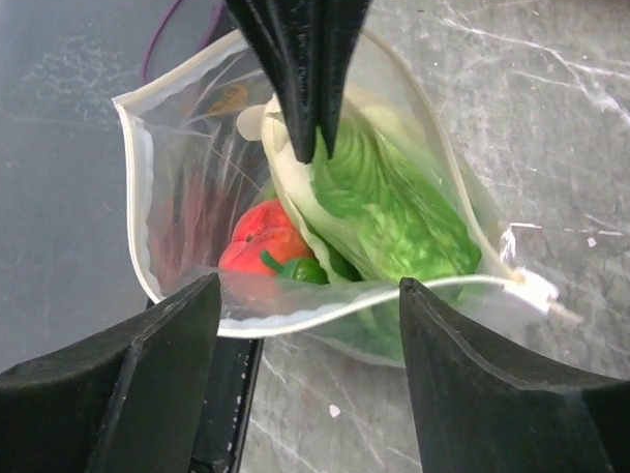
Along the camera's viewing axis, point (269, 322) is 17.4 cm out.
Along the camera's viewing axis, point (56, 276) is 47.8 cm out.
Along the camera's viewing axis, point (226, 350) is 40.6 cm out.
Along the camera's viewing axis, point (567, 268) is 34.5 cm out.
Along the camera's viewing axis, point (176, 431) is 10.6 cm out.
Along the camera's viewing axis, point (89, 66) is 54.1 cm out.
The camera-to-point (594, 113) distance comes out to 36.7 cm.
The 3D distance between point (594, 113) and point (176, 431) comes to 40.1 cm.
